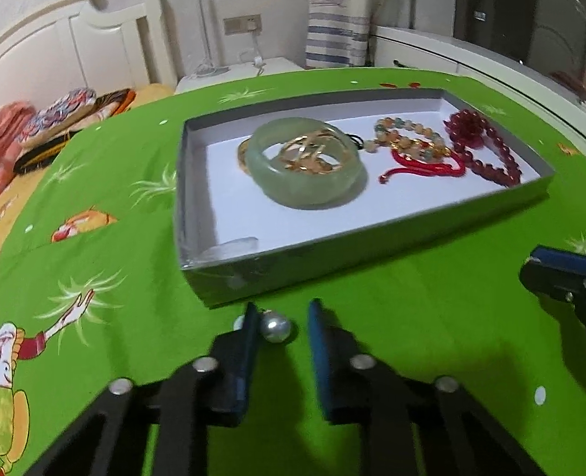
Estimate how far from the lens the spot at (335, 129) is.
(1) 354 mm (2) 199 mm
2
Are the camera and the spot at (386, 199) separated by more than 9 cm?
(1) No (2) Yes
2
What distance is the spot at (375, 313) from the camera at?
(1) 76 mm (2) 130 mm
2
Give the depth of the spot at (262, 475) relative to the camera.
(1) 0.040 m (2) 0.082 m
2
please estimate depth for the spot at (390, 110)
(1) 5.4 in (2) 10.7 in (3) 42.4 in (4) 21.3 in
2
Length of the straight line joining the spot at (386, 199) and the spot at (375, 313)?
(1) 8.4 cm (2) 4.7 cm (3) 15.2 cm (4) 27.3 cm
1
